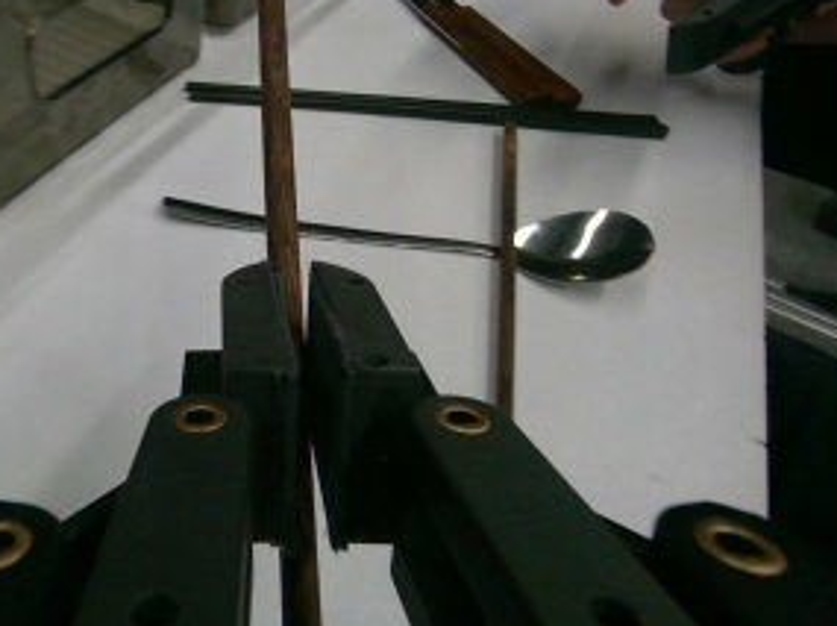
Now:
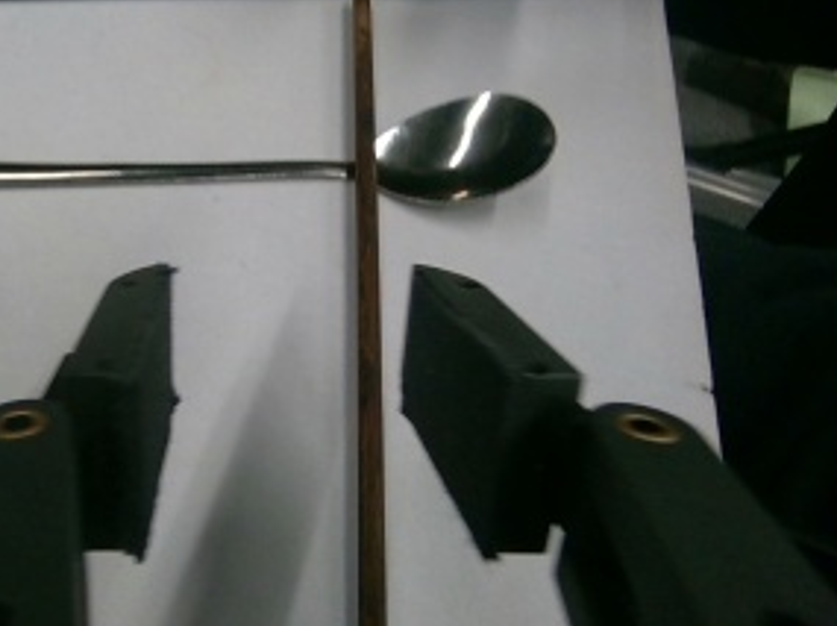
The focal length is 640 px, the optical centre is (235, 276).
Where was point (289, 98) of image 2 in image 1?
[453, 196]
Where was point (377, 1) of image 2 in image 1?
[521, 132]
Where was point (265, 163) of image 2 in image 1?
[436, 238]
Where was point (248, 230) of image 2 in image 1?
[422, 282]
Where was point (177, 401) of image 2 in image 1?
hidden
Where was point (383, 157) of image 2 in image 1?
[521, 245]
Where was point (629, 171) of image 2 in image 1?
[716, 281]
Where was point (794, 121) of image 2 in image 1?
out of view
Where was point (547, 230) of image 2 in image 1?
[644, 314]
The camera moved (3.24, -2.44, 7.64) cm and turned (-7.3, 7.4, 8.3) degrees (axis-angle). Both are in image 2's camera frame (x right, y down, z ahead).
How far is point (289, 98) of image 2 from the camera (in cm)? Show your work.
Match in image 1: (453, 196)
Lens distortion: small
Without the rotation = (453, 196) rotated by (7.3, -7.4, -8.3) degrees = (349, 91)
Disparity in x = 349 - 289 = 60 px
Pixels from centre = 349 - 235 = 114 px
Depth = (focal length * move right - pixels from centre * move ahead) / disparity = (640 * 3.24 - 114 * 7.64) / 60 = (2073.6 - 870.96) / 60 = 1202.64 / 60 = 20.0 cm
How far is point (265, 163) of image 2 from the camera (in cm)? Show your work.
Match in image 1: (436, 238)
Lens distortion: small
Without the rotation = (436, 238) rotated by (7.3, -7.4, -8.3) degrees = (338, 135)
Disparity in x = 338 - 265 = 73 px
Pixels from centre = 338 - 235 = 103 px
Depth = (focal length * move right - pixels from centre * move ahead) / disparity = (640 * 3.24 - 103 * 7.64) / 73 = (2073.6 - 786.92) / 73 = 1286.68 / 73 = 17.6 cm
